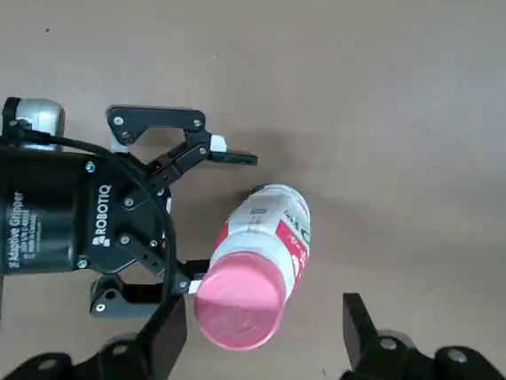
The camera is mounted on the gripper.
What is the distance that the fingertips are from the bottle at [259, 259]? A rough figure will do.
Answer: approximately 2 cm
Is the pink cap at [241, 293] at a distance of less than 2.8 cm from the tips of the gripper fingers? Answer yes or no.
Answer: yes
